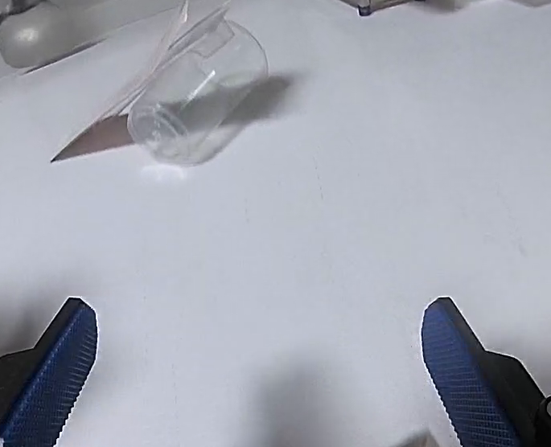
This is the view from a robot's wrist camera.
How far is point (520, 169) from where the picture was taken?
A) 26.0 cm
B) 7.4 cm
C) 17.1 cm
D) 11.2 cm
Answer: A
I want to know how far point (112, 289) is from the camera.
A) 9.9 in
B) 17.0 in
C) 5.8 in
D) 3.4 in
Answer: A
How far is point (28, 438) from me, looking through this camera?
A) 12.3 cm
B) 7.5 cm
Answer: B
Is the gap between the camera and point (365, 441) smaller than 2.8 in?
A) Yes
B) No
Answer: B
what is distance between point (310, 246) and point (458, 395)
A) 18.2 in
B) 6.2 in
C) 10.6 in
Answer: B
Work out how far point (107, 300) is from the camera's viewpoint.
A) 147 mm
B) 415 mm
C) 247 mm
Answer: C
